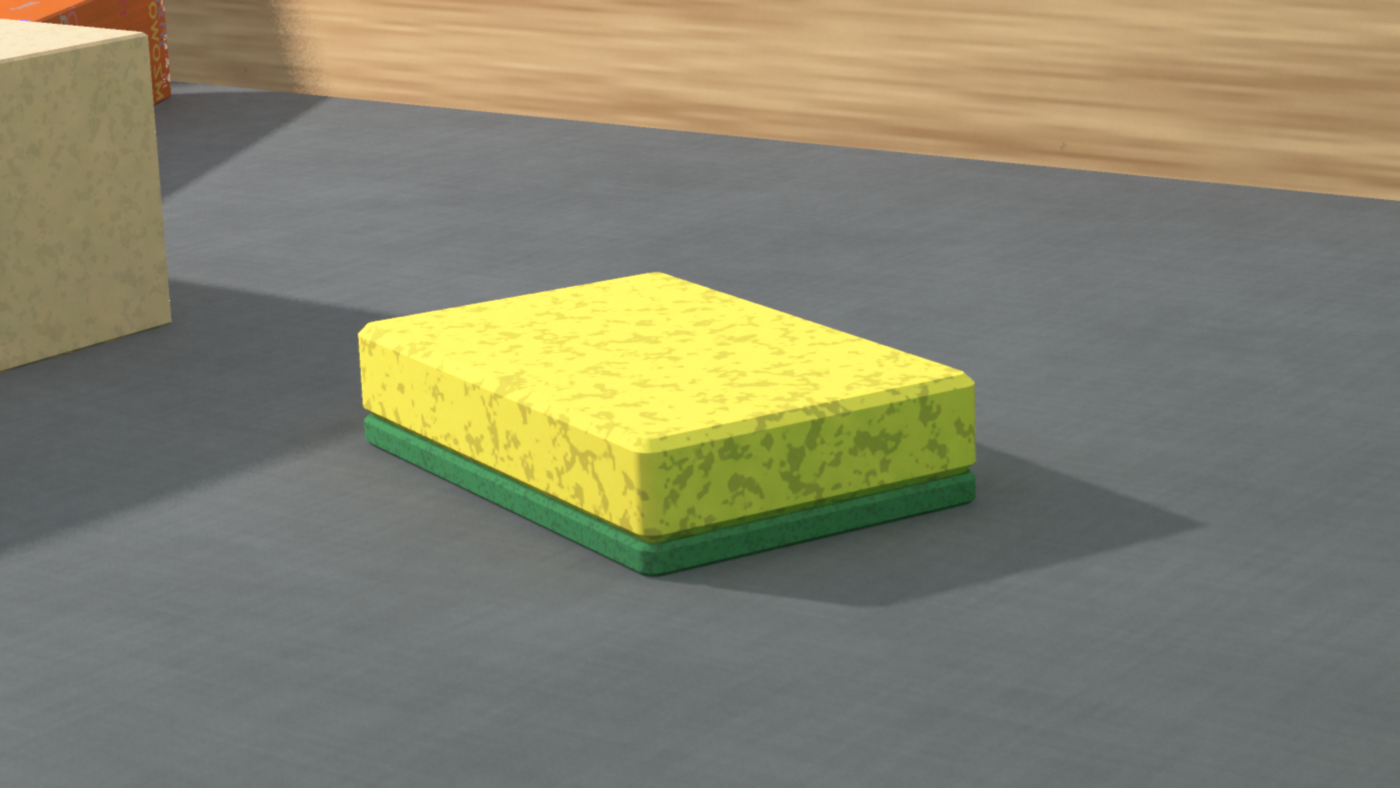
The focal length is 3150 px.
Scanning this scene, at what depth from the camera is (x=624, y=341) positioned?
2.024ft

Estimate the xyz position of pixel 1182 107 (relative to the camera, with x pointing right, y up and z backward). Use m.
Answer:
(0.137, 0.082, -0.897)

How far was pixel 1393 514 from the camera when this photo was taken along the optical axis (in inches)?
22.62

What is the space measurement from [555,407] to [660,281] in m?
0.097

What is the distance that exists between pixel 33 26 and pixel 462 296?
120 millimetres

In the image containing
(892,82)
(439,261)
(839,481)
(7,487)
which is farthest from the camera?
(892,82)

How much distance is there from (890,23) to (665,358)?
14.47 inches

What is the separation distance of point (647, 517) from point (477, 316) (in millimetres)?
104

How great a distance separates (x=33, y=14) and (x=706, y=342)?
0.417 metres

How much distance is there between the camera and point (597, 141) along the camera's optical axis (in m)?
0.959

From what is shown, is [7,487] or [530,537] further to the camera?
[7,487]

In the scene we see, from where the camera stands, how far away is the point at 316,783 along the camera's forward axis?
1.536ft

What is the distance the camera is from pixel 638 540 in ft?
1.825

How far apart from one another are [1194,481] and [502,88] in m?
0.489

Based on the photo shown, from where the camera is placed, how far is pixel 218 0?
1.114 m

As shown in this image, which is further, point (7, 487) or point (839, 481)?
point (7, 487)

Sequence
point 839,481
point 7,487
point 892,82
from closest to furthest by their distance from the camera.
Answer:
point 839,481 < point 7,487 < point 892,82

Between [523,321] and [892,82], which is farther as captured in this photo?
[892,82]

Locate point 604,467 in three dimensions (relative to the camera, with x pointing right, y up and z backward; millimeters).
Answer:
(-17, -13, -559)

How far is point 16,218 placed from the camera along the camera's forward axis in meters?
0.708

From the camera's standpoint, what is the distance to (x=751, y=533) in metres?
0.563

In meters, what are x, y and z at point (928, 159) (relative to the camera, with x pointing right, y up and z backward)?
(0.066, 0.068, -0.913)

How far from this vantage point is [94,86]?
721 mm
